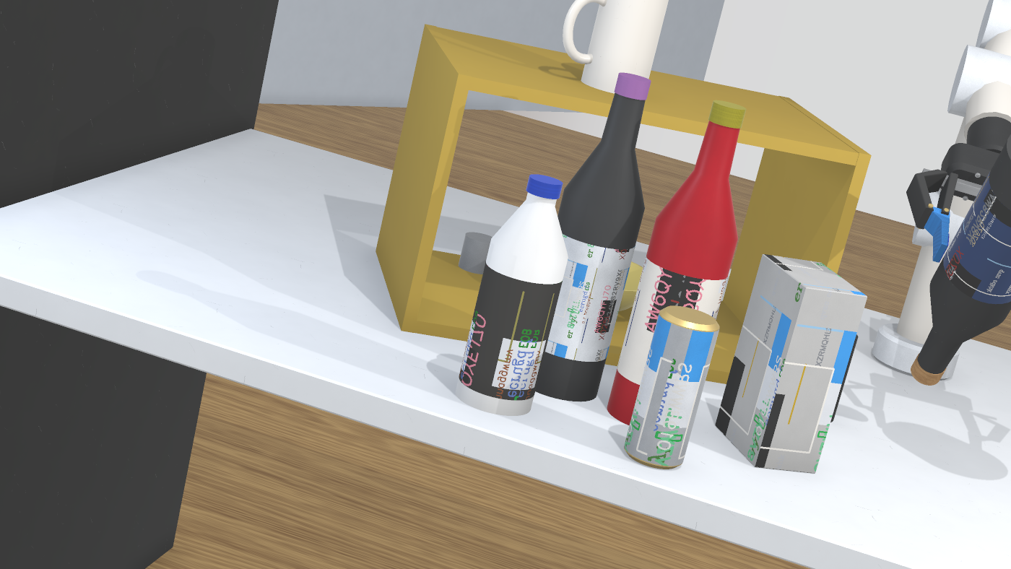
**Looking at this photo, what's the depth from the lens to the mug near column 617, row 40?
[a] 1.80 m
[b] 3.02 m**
[a]

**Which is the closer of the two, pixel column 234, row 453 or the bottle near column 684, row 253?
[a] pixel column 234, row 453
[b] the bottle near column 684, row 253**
[b]

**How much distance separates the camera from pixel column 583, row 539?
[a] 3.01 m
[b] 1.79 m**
[a]

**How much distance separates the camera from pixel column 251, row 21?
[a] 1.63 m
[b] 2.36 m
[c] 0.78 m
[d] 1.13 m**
[b]

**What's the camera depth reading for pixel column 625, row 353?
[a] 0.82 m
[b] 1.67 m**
[b]

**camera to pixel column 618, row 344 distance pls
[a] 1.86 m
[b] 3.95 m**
[a]

